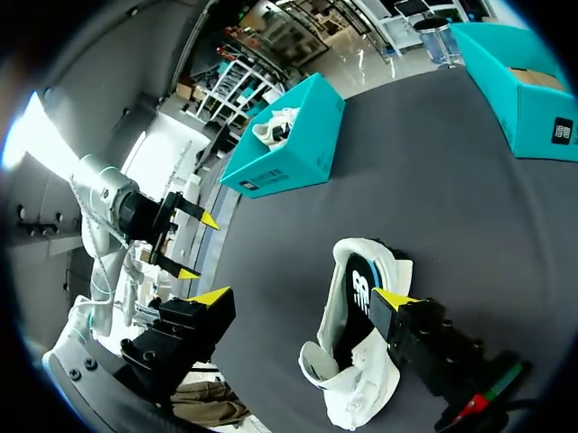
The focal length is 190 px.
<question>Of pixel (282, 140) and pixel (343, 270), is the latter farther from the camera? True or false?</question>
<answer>False</answer>
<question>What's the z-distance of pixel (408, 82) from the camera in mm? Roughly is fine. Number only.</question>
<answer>339</answer>
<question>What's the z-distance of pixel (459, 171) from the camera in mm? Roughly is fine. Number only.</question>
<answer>217</answer>
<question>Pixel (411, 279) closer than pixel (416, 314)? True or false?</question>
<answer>False</answer>
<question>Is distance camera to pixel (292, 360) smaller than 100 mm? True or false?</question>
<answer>False</answer>
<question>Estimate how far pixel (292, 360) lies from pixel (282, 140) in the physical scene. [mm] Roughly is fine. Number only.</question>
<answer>628</answer>
